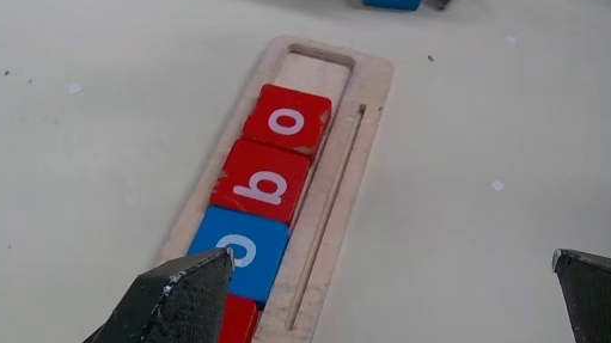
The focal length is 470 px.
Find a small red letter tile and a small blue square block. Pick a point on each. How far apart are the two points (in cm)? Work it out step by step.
Small red letter tile: at (262, 178), depth ≈ 18.2 cm
Small blue square block: at (257, 240), depth ≈ 17.0 cm
Offset in the image plane ≈ 2.4 cm
Depth offset = 18.2 - 17.0 = 1.2 cm
Straight-line distance = √(offset in the image plane² + depth offset²) = √(2.4² + 1.2²) = 2.7 cm
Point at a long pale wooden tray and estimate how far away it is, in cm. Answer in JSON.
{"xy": [353, 79], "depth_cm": 21.6}
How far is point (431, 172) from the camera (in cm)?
19.9
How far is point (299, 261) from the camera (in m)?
0.17
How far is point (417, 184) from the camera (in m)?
0.20
